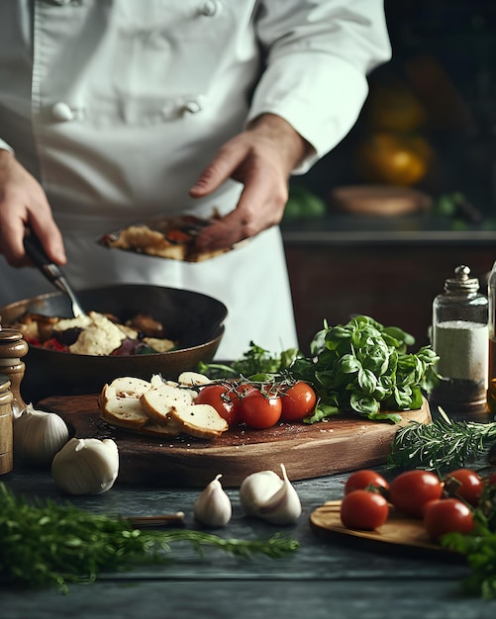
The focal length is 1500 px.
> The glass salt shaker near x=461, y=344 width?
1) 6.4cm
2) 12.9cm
1) 6.4cm
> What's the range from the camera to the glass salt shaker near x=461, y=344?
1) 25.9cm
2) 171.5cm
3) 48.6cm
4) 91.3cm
2) 171.5cm
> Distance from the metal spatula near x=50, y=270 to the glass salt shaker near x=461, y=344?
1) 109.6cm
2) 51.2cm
2) 51.2cm
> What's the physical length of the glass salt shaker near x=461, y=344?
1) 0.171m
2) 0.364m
1) 0.171m
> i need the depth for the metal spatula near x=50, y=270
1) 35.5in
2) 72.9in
2) 72.9in
